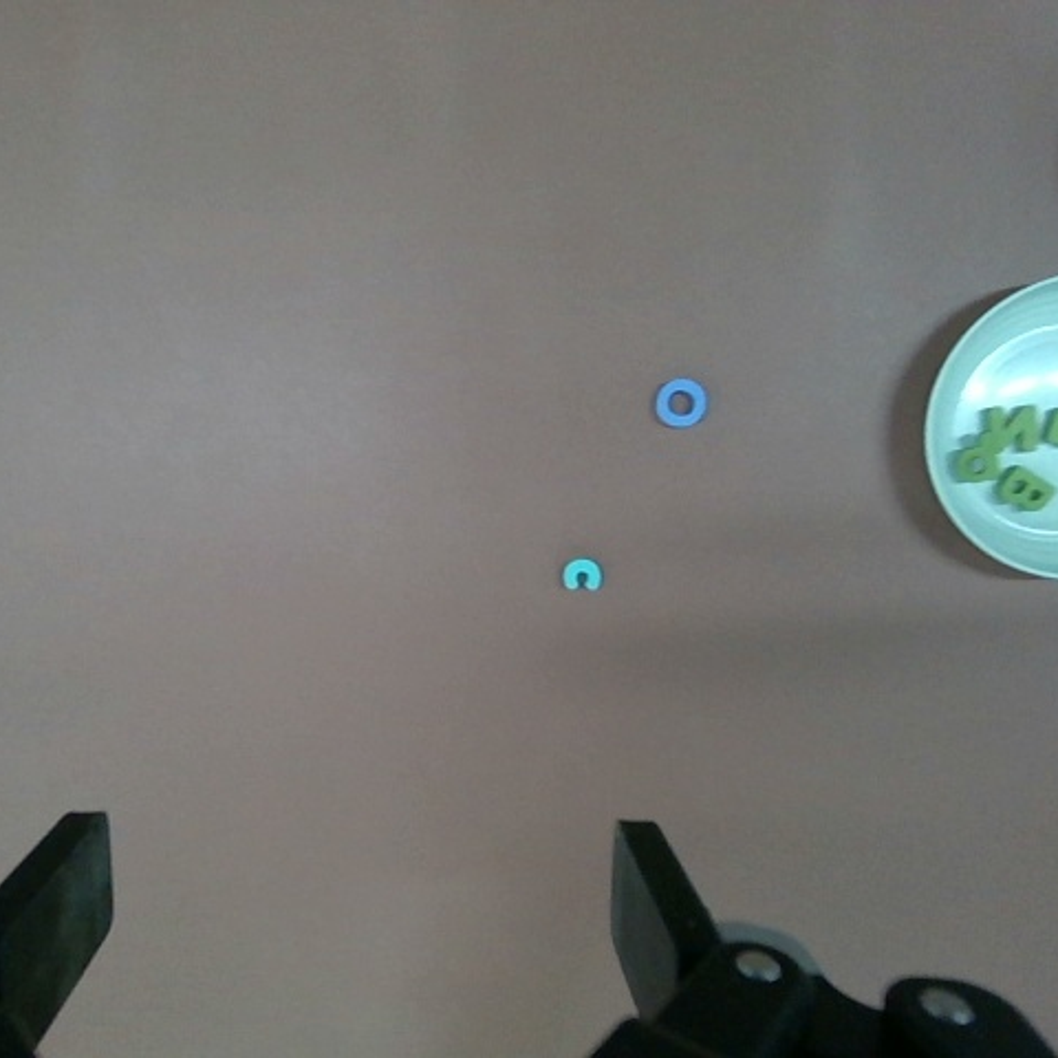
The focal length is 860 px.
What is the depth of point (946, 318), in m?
0.572
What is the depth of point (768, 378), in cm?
58.7
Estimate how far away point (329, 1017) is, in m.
0.661
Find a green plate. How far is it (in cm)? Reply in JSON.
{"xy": [1019, 472], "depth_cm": 56.8}
